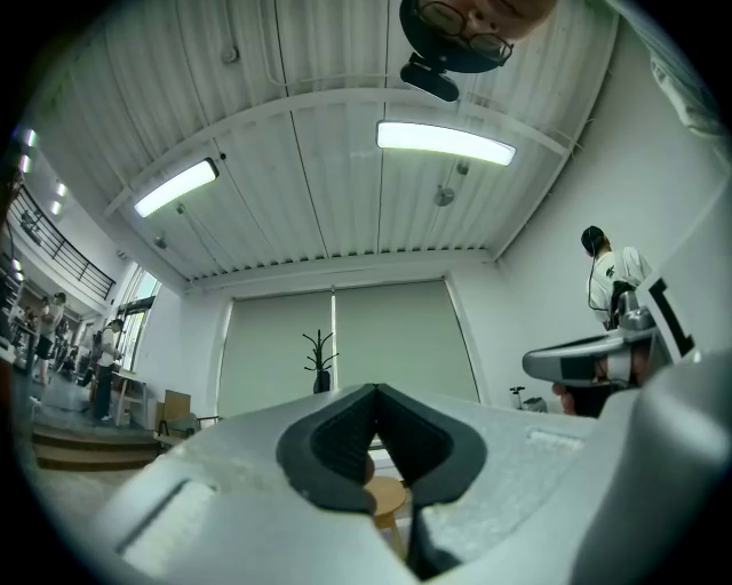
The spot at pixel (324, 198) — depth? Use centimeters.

The depth is 158.1 centimeters.

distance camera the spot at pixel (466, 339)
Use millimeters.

About 2091 millimeters from the camera.

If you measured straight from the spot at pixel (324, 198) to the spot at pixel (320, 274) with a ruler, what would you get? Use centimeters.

Best guess: 108.0 centimeters.

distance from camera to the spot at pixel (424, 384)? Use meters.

I'd estimate 1.871 meters.

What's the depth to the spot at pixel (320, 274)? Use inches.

Its depth is about 93.6 inches.

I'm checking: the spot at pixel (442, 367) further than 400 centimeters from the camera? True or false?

false

